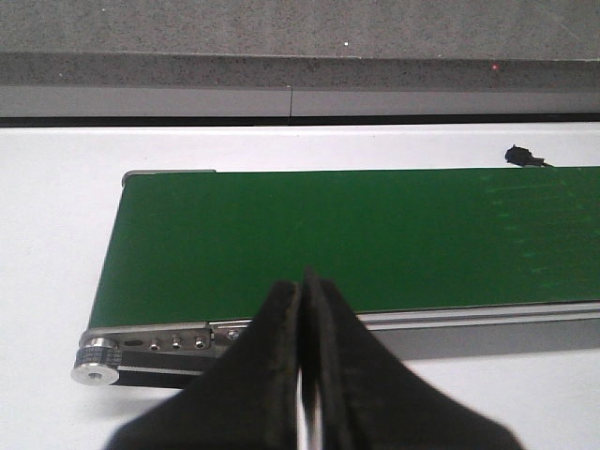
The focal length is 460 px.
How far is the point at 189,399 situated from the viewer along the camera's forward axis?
6.2 centimetres

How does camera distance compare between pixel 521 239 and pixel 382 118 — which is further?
pixel 382 118

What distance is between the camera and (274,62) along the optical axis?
1.712 feet

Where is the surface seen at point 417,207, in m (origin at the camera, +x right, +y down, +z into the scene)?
(0.100, 0.001, 0.397)

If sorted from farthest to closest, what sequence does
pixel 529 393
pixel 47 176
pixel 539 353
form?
pixel 47 176, pixel 539 353, pixel 529 393

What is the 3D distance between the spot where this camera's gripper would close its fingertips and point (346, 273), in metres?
0.230

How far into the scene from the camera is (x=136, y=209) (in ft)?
1.230

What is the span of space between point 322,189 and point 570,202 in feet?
0.734

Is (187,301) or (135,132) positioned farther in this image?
(135,132)

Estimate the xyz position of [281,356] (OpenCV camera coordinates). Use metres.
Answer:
(-0.003, 0.025, 0.076)

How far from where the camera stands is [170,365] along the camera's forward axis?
0.298m

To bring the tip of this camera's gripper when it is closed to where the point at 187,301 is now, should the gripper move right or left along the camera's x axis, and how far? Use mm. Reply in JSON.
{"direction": "left", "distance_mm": 78}

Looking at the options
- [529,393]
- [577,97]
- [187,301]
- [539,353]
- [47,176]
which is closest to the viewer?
[187,301]

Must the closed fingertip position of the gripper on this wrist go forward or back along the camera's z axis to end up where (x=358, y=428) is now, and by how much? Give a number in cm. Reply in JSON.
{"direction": "back", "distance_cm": 6.3}

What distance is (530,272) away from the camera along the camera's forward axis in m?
0.355

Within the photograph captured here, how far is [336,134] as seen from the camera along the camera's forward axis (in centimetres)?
58.3

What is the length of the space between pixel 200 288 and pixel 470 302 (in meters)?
0.192

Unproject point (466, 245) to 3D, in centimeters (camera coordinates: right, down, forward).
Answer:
(13.2, 3.1, 37.0)

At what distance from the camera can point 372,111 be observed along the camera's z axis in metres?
0.595

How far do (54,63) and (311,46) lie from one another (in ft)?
0.920

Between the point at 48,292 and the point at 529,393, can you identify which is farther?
the point at 48,292

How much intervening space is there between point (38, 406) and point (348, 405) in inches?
13.73

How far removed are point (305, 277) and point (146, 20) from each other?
405 mm

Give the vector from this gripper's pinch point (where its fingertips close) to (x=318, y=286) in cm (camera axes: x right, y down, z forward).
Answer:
(0.4, -1.4, -0.8)

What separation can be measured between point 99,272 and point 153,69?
0.770ft

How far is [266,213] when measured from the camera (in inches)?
15.06

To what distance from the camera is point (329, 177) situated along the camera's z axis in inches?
16.43
